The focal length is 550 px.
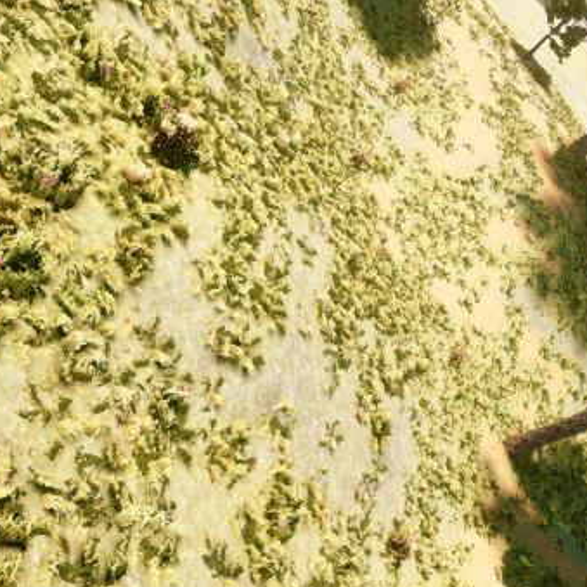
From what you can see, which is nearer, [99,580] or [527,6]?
[99,580]

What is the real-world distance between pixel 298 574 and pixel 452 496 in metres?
8.58

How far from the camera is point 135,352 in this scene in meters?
6.69

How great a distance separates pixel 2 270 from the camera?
564cm

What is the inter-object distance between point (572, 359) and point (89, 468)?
21.9m

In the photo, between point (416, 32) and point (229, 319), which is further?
point (416, 32)

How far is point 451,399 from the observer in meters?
17.3

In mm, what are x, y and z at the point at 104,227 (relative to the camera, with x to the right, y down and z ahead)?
(-2025, -659, 6874)

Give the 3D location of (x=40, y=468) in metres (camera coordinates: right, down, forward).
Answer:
(-2.03, 1.47, 4.81)

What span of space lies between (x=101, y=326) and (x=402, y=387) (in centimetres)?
900

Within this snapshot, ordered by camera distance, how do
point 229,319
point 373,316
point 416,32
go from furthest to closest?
point 416,32 → point 373,316 → point 229,319

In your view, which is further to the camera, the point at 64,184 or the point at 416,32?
the point at 416,32

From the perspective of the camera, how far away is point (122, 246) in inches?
271

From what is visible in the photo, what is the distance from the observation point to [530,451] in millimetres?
18051

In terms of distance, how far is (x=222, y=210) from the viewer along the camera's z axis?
8978 mm

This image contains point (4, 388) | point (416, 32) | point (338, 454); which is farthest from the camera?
point (416, 32)

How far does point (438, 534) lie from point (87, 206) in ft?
38.3

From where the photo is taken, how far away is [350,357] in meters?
11.4

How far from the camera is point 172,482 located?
6389 mm

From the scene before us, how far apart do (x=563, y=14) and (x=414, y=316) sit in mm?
22790

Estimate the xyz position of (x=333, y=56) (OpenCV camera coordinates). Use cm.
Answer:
(156, -779, 2030)

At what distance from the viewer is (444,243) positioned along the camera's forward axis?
831 inches

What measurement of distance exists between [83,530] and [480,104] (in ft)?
84.0
